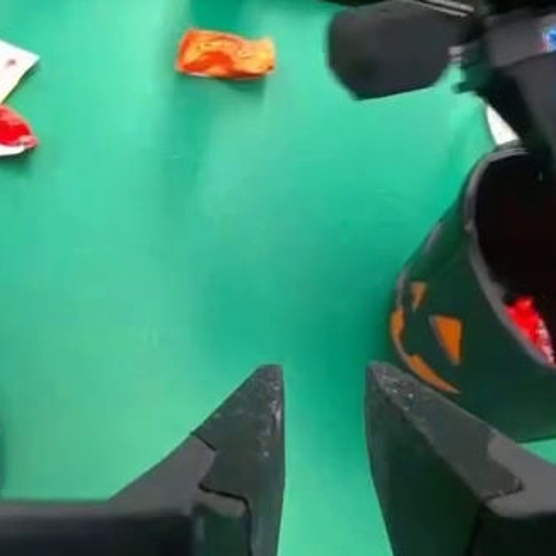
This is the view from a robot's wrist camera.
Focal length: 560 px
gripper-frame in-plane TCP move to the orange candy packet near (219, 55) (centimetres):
5.1 to the left and 8.6 up
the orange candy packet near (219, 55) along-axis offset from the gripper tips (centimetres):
40.5
